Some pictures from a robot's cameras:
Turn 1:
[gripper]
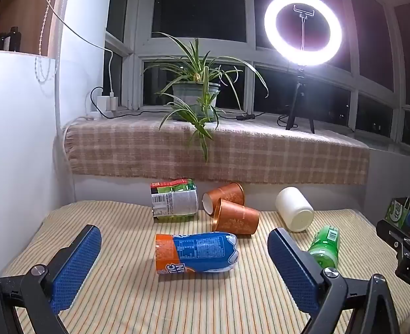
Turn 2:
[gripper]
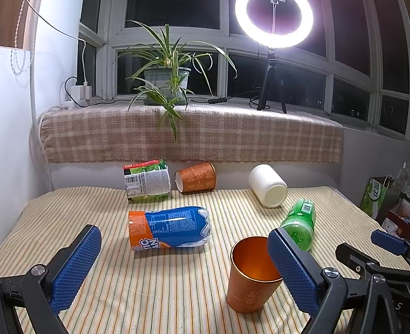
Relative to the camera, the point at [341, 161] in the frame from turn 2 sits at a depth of 61.0 cm.
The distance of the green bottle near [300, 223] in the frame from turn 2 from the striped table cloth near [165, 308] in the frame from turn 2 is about 23.0 cm.
